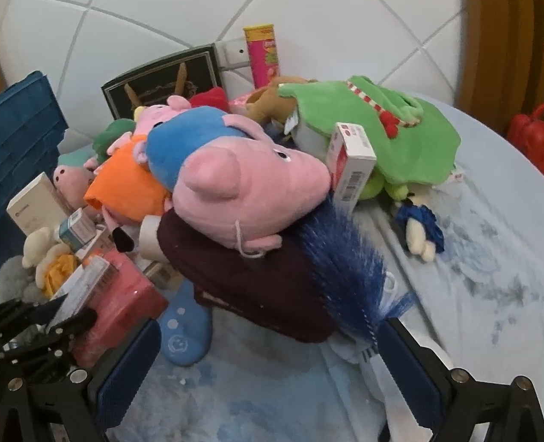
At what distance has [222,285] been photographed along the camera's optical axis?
0.16 m

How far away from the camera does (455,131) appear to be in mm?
254

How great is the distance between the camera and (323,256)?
0.599 ft

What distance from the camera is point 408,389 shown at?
7.1cm

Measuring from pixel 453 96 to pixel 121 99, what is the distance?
96.3 cm

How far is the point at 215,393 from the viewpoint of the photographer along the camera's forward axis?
0.19 metres

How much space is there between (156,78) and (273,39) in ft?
0.90

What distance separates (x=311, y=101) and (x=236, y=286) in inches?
6.98

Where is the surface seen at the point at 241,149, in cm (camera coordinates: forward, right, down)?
(16.9, -2.0, -4.7)

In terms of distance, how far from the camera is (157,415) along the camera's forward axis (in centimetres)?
17.2

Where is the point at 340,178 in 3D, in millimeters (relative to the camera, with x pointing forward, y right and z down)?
(190, 51, -32)

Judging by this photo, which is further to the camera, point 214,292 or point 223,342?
point 223,342

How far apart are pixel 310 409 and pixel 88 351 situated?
20.3cm

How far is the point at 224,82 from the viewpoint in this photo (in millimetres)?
650

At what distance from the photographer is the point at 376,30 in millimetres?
535

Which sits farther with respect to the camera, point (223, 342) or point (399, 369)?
point (223, 342)

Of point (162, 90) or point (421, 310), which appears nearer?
point (421, 310)

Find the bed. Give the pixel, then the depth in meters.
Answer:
(489,292), 0.204 meters
